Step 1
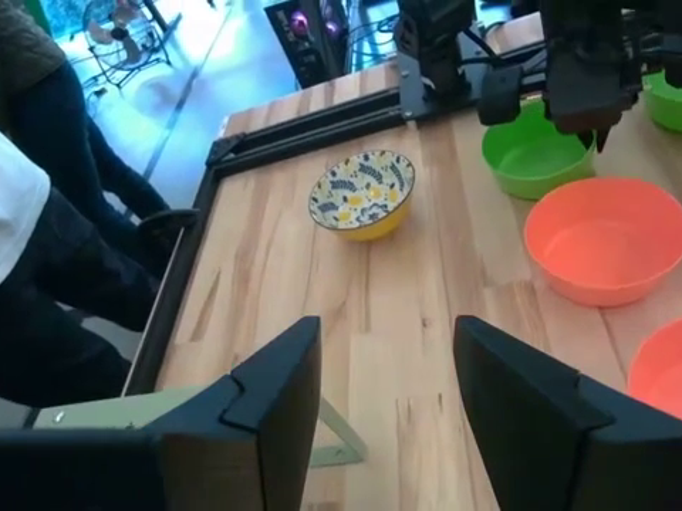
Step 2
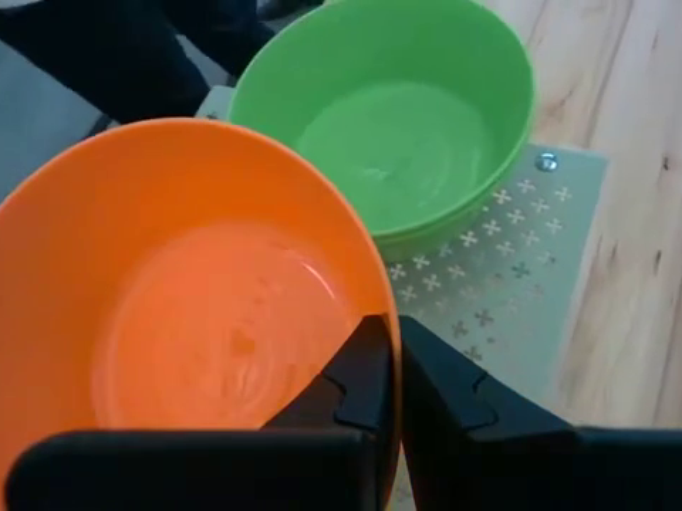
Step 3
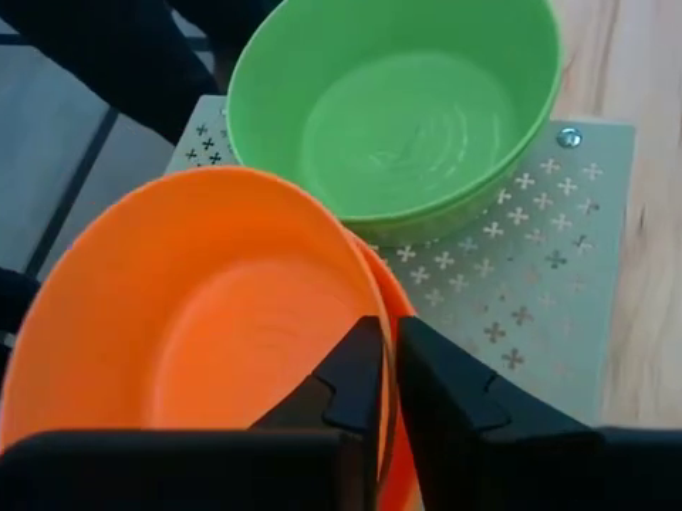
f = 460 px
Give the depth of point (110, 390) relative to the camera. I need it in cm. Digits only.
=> 14.7
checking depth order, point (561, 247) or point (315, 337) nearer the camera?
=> point (315, 337)
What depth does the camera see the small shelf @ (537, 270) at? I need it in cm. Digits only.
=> 17.1
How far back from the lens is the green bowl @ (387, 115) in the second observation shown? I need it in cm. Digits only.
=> 21.9
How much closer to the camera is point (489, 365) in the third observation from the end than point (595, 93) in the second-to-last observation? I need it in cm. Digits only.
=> 28.2
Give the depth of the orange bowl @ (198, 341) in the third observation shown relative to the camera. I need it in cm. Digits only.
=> 15.3
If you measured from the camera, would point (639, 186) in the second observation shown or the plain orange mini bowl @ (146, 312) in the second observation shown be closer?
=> plain orange mini bowl @ (146, 312) in the second observation shown
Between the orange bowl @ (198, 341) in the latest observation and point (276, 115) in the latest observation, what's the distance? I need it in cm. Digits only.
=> 10.1
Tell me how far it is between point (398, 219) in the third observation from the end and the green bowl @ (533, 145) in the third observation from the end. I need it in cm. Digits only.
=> 18.1
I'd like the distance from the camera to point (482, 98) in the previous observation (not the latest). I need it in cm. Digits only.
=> 19.3
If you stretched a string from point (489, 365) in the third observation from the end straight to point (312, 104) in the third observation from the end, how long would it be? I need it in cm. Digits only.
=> 72.8
